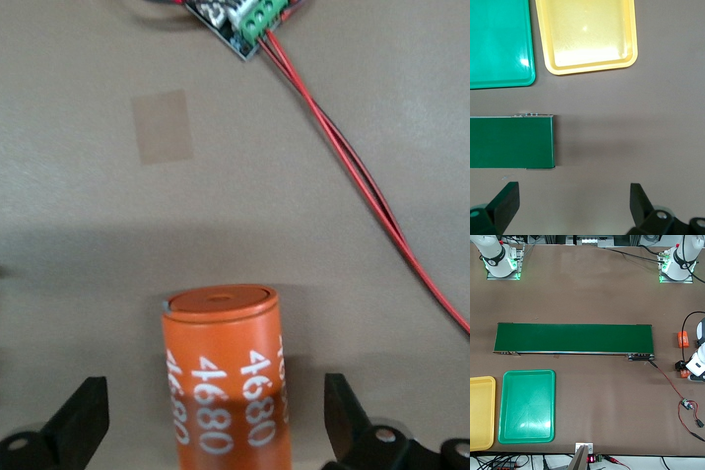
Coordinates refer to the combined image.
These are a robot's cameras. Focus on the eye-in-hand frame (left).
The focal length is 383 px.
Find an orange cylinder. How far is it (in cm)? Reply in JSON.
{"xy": [224, 378], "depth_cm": 12.9}
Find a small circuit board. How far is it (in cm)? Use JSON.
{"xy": [248, 20], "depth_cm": 14.4}
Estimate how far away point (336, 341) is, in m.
0.169
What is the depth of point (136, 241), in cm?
16.8
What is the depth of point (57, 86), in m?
0.163
